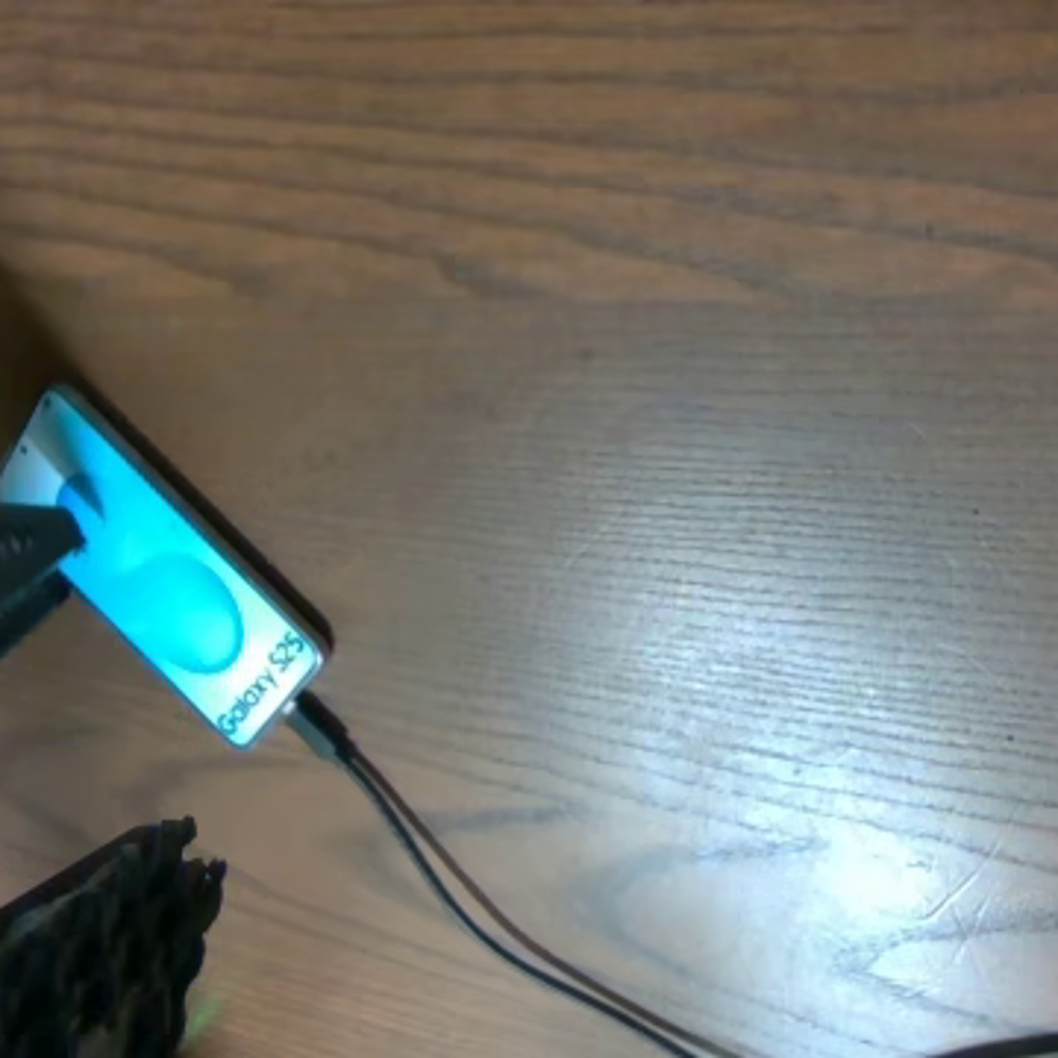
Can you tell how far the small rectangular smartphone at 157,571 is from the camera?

~35.8 cm

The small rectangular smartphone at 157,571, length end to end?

~14.0 cm

